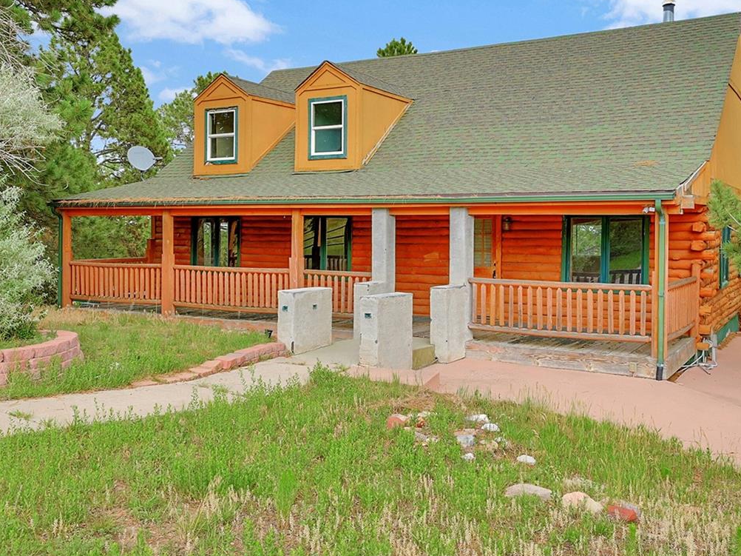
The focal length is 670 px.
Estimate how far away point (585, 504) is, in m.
4.773
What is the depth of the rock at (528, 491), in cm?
496.7
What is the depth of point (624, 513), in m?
4.629
